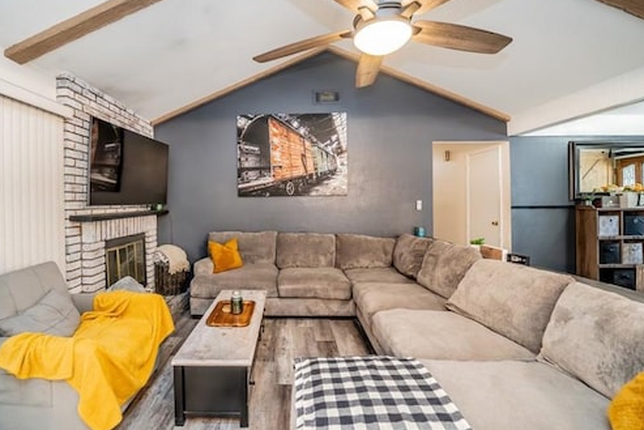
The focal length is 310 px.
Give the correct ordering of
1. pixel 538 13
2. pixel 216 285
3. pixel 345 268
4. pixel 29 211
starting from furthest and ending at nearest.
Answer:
pixel 345 268
pixel 216 285
pixel 538 13
pixel 29 211

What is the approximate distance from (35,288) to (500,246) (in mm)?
5081

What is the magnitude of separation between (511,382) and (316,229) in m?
2.98

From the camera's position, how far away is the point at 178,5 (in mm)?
2148

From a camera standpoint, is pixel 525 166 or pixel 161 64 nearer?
pixel 161 64

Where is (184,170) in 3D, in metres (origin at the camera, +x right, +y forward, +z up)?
(-1.91, 4.11, 0.62)

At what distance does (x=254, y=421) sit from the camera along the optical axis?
187 cm

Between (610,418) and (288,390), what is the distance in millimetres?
1603

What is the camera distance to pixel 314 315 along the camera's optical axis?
3448 mm

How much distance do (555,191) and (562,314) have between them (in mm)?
3476

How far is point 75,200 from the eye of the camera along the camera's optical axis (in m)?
2.47

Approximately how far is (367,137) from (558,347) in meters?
3.17

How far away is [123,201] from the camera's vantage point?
2783mm

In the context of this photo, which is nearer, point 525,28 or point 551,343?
point 551,343

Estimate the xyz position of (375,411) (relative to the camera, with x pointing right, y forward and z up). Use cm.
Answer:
(19, 125, -72)

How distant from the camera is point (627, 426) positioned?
1178 mm

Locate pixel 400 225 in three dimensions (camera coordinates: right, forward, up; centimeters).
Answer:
(102, 447, -13)

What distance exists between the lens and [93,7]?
5.90 feet

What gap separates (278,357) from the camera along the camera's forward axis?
2.61 metres

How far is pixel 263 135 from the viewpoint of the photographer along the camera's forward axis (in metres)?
4.13

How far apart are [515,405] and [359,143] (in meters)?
3.42

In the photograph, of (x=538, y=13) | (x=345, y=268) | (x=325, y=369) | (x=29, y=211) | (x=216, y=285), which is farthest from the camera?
(x=345, y=268)

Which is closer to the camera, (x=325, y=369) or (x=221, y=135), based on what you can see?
(x=325, y=369)
